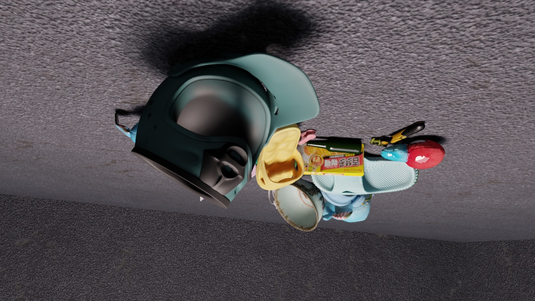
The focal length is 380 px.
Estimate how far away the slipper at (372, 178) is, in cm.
98.5
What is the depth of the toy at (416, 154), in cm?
84.5
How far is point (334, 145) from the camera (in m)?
0.863
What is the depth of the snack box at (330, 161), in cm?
91.6
